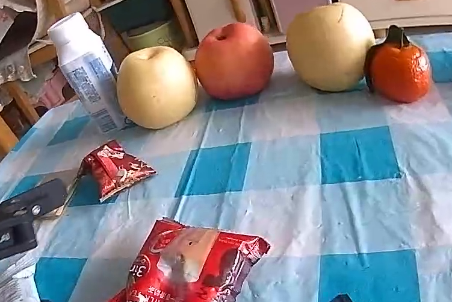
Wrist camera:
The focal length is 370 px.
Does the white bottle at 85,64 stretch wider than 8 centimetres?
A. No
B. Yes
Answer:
A
